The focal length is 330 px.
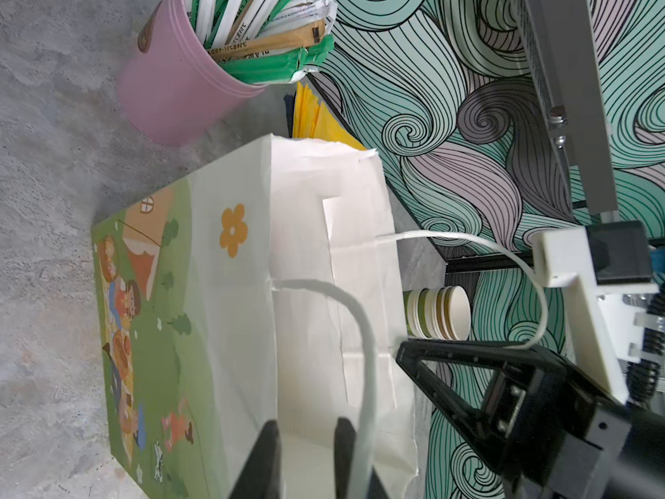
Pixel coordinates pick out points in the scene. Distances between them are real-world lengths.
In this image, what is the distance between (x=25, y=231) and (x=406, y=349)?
335mm

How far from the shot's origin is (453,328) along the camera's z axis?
55.6 centimetres

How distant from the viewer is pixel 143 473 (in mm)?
236

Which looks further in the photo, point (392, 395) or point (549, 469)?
point (392, 395)

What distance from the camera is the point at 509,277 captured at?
96.6 centimetres

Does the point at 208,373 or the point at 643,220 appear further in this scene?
the point at 643,220

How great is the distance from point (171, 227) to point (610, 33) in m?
0.64

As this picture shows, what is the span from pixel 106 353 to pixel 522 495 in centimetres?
33.0

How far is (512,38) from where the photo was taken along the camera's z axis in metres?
0.53

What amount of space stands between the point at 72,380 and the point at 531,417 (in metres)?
0.36

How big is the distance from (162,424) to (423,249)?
0.79 m

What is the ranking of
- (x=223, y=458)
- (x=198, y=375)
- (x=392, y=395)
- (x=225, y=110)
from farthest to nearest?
(x=225, y=110) → (x=392, y=395) → (x=198, y=375) → (x=223, y=458)

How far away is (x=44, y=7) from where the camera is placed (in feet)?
0.99

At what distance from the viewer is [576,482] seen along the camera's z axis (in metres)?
0.16

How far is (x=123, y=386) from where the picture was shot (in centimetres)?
27.0

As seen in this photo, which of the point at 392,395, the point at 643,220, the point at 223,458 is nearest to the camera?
the point at 223,458

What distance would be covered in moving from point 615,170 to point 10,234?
93.1cm

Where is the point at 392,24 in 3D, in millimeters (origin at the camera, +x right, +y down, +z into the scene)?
(98, -348, 553)

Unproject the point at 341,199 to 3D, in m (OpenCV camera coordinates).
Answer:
(0.006, -0.033, 0.238)

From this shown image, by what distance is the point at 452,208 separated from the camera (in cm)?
88.9

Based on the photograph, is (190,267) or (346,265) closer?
(190,267)

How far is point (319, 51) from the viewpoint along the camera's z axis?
11.36 inches

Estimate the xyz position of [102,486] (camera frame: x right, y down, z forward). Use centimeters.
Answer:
(-21.8, 21.0, 30.1)
